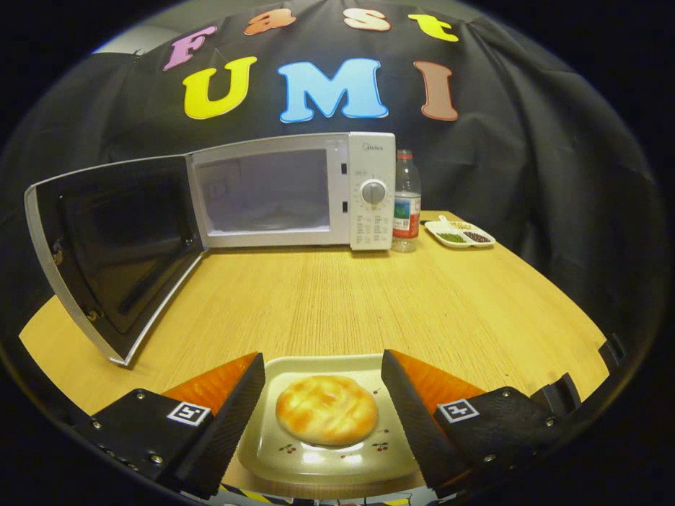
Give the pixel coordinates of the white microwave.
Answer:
(296, 193)

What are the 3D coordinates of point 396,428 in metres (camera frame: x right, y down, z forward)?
(0.051, 0.158, 0.132)

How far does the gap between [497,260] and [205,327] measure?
0.518 metres

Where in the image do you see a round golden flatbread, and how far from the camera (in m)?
(327, 410), 0.127 m

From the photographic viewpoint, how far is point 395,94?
575mm

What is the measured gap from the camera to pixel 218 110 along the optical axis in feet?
1.986

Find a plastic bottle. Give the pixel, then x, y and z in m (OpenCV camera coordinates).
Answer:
(407,202), at (0.125, -0.103, 0.403)

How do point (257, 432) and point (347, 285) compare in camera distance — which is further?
point (347, 285)

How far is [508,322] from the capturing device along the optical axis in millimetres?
239

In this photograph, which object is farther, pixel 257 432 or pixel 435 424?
pixel 257 432

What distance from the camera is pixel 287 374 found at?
0.195 meters

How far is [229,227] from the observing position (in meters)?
0.464

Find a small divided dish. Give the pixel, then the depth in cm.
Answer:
[459,234], 49.3 cm

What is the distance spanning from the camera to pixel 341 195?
1.280ft

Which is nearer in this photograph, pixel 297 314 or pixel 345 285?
pixel 297 314

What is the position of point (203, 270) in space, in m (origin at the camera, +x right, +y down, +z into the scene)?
(-0.260, 0.037, 0.405)

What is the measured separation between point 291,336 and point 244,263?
9.05 inches

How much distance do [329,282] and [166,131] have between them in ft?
2.965

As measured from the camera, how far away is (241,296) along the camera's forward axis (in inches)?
12.86

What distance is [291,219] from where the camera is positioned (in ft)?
1.503

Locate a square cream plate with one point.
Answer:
[324, 456]

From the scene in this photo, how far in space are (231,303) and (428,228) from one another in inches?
17.99

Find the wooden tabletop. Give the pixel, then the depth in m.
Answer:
[360, 298], 0.317 m
